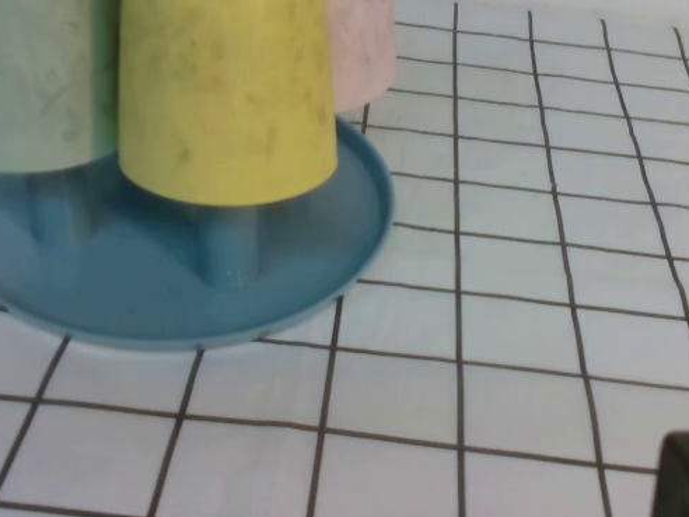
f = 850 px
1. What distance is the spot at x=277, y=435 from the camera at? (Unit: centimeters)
The depth is 29.1 cm.
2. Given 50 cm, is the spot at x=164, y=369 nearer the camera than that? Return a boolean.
true
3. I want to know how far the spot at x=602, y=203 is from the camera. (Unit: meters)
Roughly 0.405 m from the viewpoint.
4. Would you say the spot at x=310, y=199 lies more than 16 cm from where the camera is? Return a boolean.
true
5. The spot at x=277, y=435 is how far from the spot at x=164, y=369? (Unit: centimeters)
Roughly 5.0 cm.
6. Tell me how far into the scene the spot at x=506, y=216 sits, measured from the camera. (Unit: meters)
Close to 0.392 m.
